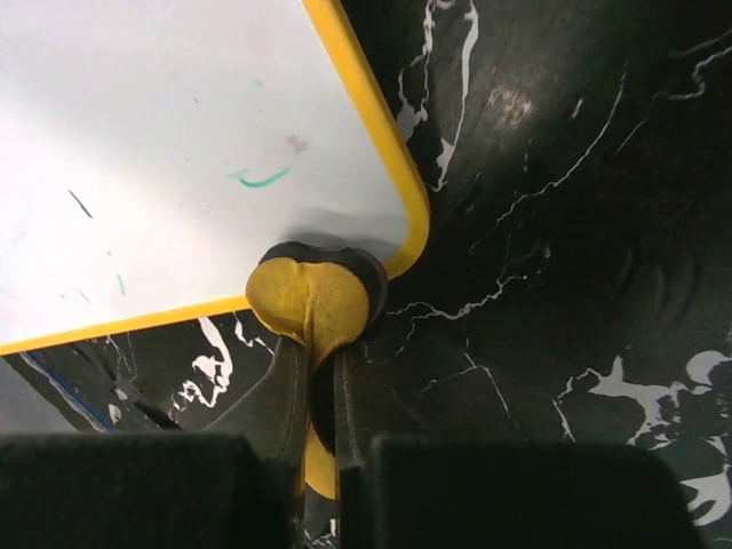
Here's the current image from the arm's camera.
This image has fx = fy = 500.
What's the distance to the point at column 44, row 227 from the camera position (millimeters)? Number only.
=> 167
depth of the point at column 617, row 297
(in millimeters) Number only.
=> 124
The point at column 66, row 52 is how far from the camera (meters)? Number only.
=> 0.122
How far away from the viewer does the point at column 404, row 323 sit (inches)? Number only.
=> 6.4
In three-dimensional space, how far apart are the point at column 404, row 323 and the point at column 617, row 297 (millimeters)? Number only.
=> 62
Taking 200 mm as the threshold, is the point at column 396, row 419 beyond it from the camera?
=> nope
